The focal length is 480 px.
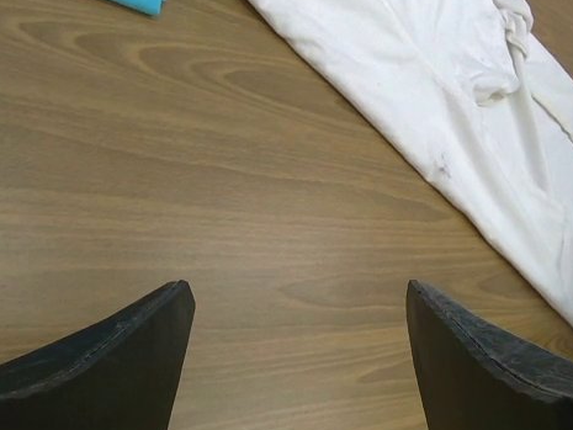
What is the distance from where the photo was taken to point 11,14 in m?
0.271

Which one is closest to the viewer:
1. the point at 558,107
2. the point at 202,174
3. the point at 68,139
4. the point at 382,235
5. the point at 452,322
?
the point at 452,322

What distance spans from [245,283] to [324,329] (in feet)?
0.230

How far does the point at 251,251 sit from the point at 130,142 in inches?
3.98

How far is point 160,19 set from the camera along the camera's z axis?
31.6 cm

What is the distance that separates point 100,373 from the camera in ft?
0.296

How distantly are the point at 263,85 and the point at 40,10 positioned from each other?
0.459 ft

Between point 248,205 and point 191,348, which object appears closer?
point 191,348

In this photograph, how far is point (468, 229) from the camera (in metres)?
0.444

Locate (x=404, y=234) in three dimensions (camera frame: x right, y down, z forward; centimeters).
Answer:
(9.9, 1.7, 39.9)

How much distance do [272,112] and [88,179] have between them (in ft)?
0.443

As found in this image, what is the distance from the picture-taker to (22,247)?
0.834 ft

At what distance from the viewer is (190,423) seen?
0.925 feet

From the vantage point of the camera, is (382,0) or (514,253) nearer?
(382,0)

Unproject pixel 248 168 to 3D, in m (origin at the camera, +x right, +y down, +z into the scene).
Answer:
(-0.025, -0.031, 0.331)

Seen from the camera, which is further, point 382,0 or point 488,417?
point 382,0

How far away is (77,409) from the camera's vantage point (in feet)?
0.268

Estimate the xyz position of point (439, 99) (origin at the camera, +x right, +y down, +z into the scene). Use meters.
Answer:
(0.138, -0.104, 0.431)

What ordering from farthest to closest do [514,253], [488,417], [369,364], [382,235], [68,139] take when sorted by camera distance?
[514,253] → [382,235] → [369,364] → [68,139] → [488,417]

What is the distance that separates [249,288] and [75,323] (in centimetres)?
10.5

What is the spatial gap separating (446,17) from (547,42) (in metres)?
0.211

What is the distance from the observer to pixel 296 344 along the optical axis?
1.076 ft

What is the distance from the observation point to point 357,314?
0.360 meters
